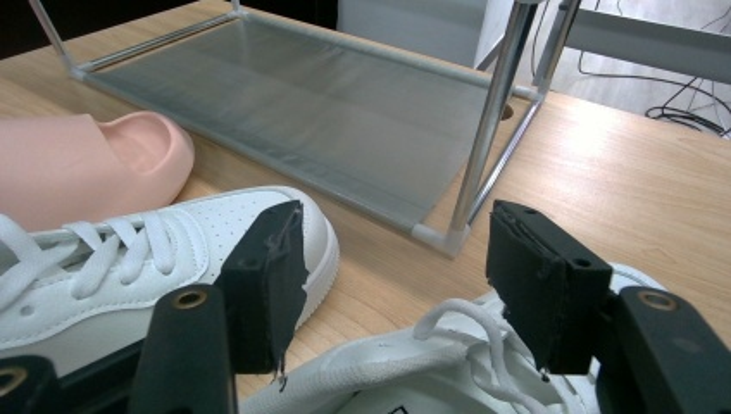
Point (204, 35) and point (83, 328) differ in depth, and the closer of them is point (83, 328).
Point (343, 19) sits 1871 mm from the camera.
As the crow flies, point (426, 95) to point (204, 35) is 338 mm.
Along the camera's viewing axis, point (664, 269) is 262 mm out.
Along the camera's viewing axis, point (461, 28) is 1625 mm out.
